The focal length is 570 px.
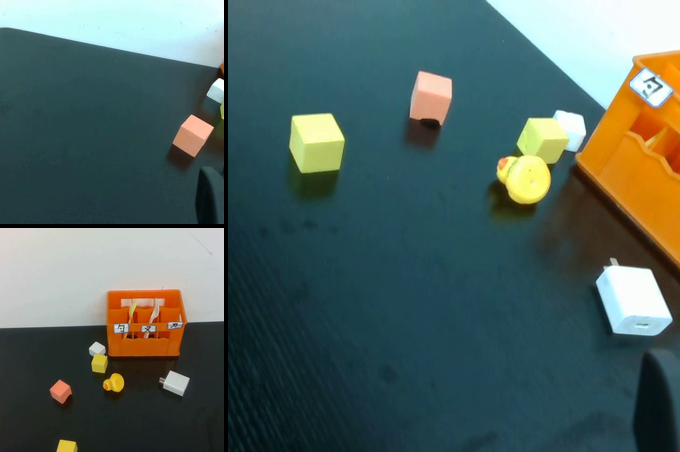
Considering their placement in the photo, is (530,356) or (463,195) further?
(463,195)

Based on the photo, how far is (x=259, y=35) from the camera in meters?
0.60

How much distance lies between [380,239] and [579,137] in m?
0.28

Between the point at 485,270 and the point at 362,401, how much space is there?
6.38 inches

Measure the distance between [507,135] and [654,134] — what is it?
0.499 feet

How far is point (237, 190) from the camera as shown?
0.46 metres

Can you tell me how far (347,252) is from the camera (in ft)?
1.50

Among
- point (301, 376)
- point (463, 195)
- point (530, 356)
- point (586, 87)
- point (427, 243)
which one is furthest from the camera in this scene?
point (586, 87)

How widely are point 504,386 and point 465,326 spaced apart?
5.5cm

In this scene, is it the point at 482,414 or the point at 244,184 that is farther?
the point at 244,184

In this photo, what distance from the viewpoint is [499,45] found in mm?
754

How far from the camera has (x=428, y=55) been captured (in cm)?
68.4

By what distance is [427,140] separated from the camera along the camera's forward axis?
582 mm

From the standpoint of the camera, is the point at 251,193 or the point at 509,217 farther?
the point at 509,217

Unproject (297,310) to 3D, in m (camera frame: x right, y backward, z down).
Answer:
(-0.112, -0.409, 0.060)

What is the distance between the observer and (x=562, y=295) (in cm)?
50.1

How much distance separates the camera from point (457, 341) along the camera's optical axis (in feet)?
1.43

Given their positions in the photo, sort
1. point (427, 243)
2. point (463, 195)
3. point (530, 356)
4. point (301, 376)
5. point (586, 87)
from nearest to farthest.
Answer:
point (301, 376) → point (530, 356) → point (427, 243) → point (463, 195) → point (586, 87)

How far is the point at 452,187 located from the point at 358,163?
0.09 metres

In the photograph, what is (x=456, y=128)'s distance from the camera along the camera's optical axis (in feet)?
2.00

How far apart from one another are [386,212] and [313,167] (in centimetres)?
7.5

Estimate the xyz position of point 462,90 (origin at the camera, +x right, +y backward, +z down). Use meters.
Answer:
(0.009, -0.658, -0.155)

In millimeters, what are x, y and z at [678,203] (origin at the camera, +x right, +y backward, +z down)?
(217, -556, -21)
